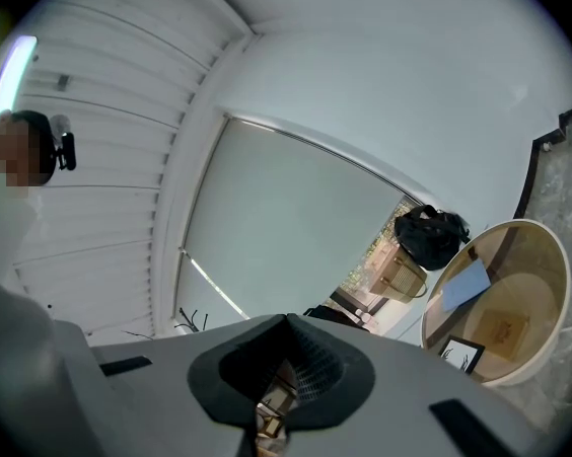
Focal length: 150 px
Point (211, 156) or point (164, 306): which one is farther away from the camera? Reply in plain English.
The more distant is point (164, 306).
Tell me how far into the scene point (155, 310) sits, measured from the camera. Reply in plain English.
It's 2.12 m away.
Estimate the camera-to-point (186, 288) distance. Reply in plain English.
Depth: 1.95 m.
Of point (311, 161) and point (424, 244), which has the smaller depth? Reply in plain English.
That's point (424, 244).
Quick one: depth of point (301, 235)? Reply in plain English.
1.22 m, roughly.
